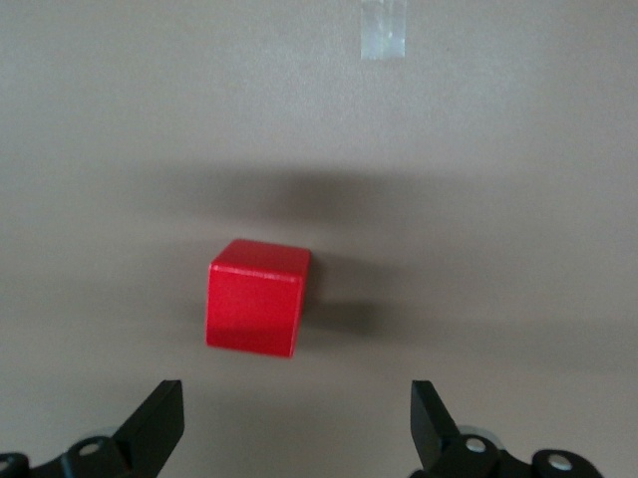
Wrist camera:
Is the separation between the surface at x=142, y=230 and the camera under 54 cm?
Yes.
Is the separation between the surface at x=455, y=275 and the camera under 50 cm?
Yes.
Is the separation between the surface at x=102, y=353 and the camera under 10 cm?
No.
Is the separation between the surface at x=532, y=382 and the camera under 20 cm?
No.
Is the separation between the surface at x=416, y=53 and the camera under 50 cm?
Yes.
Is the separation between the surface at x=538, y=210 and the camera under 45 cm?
Yes.
